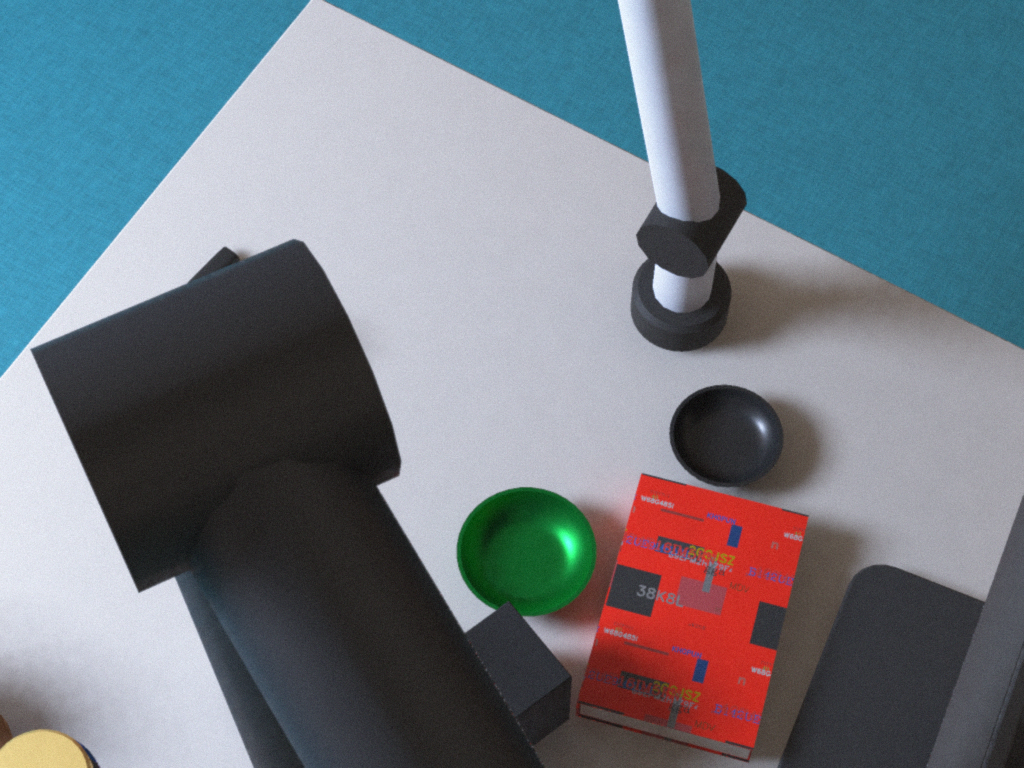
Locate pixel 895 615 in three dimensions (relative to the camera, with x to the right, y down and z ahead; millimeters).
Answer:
(261, 158, 1382)

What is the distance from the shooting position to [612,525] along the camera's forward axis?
1.425 m

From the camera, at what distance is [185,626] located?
4.564ft

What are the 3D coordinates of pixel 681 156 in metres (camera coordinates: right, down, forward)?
(0.109, -0.146, 1.304)

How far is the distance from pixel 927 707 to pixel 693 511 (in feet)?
0.668

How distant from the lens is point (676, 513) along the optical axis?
1.398 meters

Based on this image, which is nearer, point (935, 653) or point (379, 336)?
point (935, 653)

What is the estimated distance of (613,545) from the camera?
4.652 feet

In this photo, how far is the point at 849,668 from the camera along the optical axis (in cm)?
136.5

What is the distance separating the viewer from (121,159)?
2430 mm

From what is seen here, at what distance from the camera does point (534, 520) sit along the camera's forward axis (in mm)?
1420

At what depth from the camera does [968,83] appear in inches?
97.53

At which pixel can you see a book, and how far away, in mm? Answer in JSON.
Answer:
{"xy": [693, 617], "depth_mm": 1363}

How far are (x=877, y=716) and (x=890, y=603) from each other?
3.22 inches

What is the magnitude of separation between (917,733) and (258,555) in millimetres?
778

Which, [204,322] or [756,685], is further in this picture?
[756,685]

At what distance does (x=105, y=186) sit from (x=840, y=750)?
4.487 ft

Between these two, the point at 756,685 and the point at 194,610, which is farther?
the point at 756,685
